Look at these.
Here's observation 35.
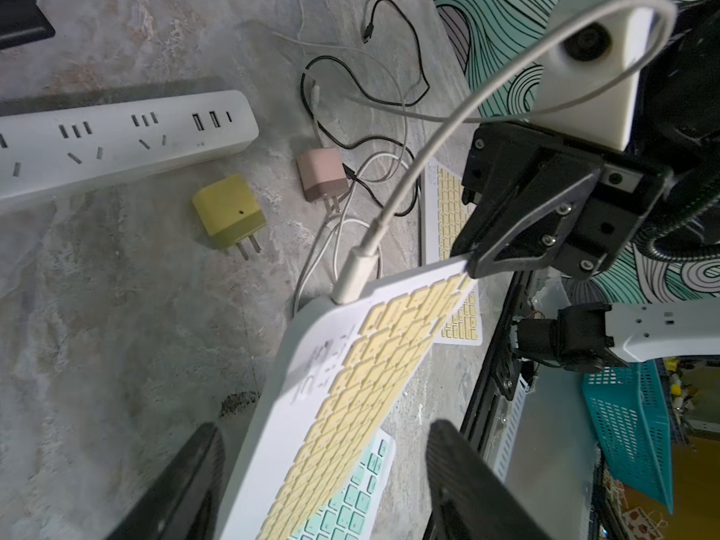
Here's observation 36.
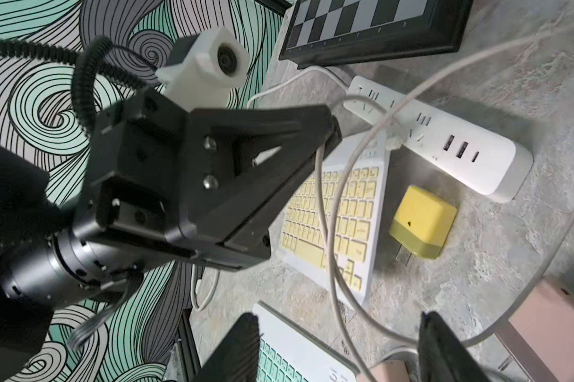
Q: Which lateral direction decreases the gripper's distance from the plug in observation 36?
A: Right
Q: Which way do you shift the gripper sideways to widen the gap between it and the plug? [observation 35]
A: Right
